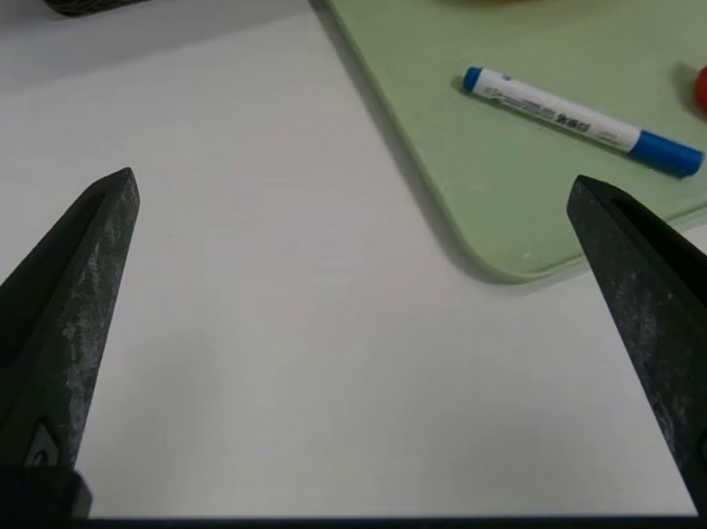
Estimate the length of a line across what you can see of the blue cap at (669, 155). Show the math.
Physical size ≈ 3.7 cm
Opposite edges: (636, 143), (699, 167)
Size in the image = √((699 − 636)² + (167 − 143)²) = 67 px
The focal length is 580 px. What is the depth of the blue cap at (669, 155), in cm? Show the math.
Depth = focal length × physical size ÷ size in the image = 580 × 3.7 ÷ 67 = 32.0 cm
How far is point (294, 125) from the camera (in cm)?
34.7
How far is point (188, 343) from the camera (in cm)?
28.4
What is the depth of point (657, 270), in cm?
9.3
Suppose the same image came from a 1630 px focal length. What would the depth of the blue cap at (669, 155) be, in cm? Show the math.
Depth = focal length × physical size ÷ size in the image = 1630 × 3.7 ÷ 67 = 90.0 cm
